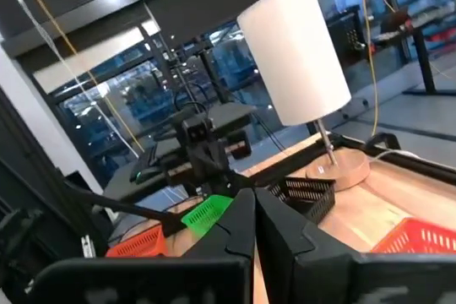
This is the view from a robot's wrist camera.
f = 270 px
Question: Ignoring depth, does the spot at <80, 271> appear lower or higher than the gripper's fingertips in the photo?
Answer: The spot at <80, 271> is lower in the photo.

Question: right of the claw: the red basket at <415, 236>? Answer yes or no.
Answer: Yes

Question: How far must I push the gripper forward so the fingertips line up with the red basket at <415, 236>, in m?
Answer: About 0.207 m, forward only.

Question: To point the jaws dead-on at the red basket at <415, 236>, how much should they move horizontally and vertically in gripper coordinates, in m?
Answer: It's 0.242 m right and 0.180 m down in the gripper's frame.

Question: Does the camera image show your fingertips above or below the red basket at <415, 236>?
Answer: The fingertips appear above the red basket at <415, 236> in the camera image.

